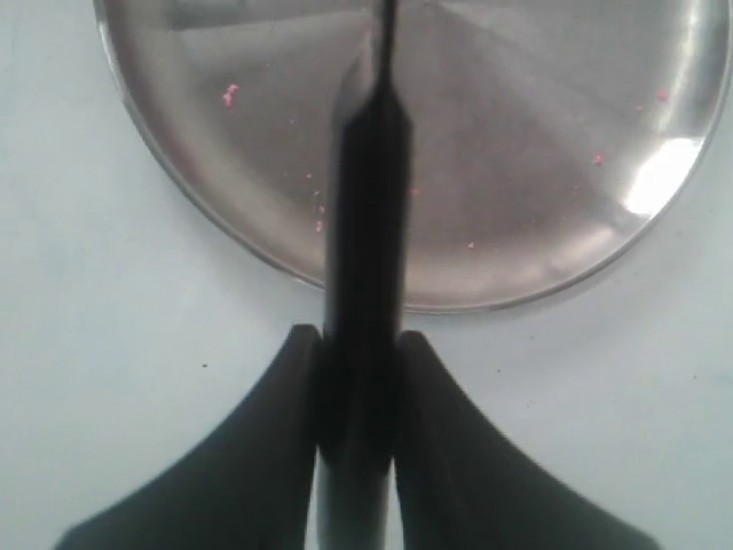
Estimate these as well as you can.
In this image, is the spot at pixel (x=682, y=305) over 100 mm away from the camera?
yes
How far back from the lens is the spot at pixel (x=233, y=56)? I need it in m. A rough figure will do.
Looks like 0.24 m.
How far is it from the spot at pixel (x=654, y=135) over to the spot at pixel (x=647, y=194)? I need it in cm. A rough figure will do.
About 3 cm apart.
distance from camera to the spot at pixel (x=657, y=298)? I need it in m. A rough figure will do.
I'd estimate 0.27 m.
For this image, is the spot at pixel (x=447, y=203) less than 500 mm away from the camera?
yes
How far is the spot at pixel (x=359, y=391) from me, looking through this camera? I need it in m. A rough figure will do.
It's roughly 0.11 m from the lens.
